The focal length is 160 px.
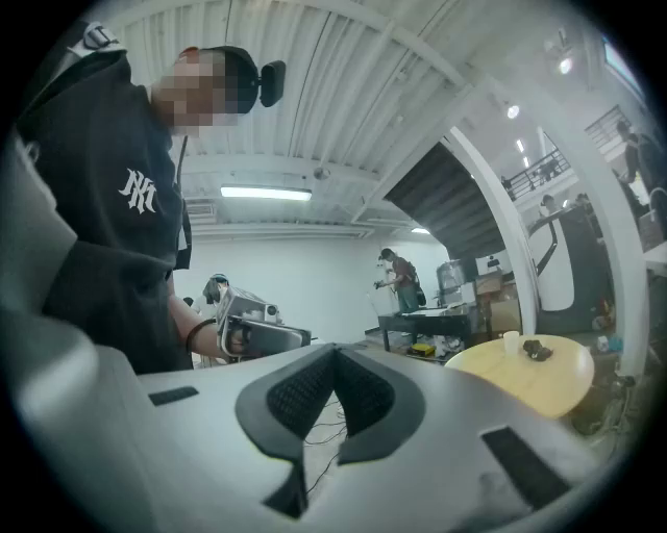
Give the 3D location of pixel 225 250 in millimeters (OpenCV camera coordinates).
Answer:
(-2069, -274, 2691)

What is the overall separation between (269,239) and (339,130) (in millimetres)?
2335

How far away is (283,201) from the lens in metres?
2.557

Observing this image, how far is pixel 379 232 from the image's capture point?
4099 millimetres

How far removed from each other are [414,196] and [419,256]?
2554 millimetres

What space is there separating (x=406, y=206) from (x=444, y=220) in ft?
2.434

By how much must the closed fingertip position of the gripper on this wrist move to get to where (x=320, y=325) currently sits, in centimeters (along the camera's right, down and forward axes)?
(-23.9, 111.2, 279.8)

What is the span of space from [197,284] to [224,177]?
1940 mm

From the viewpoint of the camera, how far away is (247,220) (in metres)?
2.844

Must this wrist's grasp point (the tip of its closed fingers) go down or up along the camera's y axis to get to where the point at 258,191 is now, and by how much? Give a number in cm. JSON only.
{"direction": "up", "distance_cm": 95.6}

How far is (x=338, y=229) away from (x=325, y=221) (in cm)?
43.1

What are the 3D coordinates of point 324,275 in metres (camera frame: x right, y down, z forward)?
(-0.179, 0.222, 3.238)

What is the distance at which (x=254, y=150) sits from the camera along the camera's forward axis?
4.985ft

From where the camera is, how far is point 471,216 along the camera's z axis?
2.105 meters

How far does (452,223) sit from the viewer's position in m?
2.422

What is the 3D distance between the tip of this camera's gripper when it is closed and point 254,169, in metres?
2.109

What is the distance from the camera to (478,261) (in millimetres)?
1684

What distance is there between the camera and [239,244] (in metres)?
2.816

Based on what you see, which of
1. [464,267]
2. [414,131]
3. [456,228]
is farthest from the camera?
[456,228]

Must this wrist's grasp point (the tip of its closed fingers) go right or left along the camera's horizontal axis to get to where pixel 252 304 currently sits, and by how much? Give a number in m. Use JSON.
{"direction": "left", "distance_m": 0.128}

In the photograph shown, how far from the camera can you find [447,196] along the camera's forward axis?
207.9 centimetres

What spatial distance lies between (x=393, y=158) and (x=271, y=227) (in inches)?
89.02

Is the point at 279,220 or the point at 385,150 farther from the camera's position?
the point at 279,220

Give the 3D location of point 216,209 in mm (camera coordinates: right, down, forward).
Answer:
(-1900, -892, 2147)

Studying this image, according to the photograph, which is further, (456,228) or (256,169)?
(456,228)

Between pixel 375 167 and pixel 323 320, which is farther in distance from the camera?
pixel 323 320

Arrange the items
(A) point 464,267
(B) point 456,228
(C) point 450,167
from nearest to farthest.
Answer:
(C) point 450,167, (A) point 464,267, (B) point 456,228
